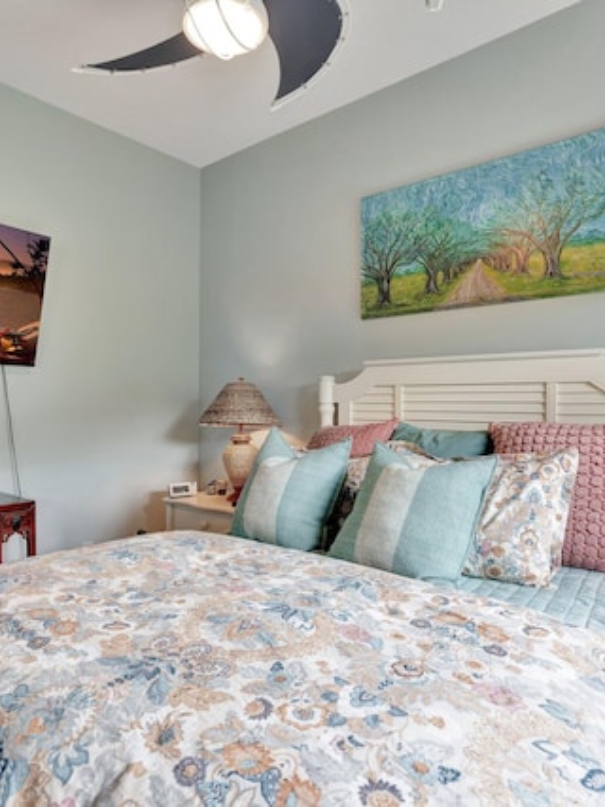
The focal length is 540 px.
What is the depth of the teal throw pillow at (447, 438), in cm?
204.7
